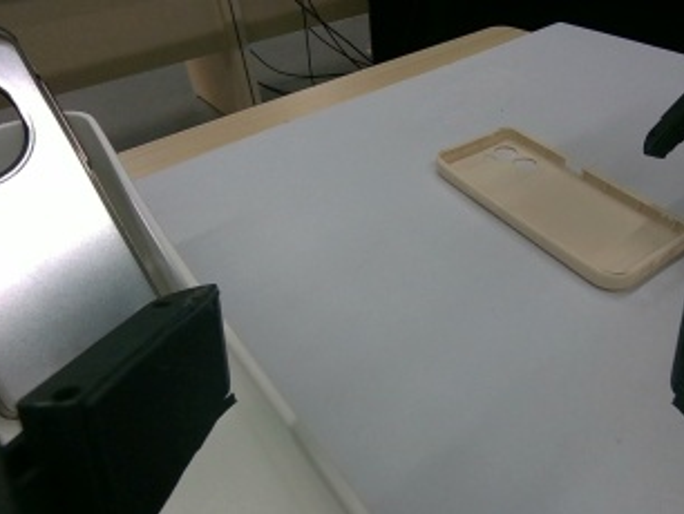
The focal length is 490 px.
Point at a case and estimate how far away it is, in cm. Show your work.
Pixel: (564, 206)
Endpoints: (450, 150), (664, 267)
Span in pixels = sqrt((664 - 450)^2 + (267 - 150)^2) = 244 px
Physical span ≈ 17.3 cm
Distance = focal length * physical span / span in pixels = 490 * 17.3 / 244 = 34.7 cm
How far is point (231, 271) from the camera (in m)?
0.289
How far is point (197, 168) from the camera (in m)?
0.379
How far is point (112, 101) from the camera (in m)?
2.081
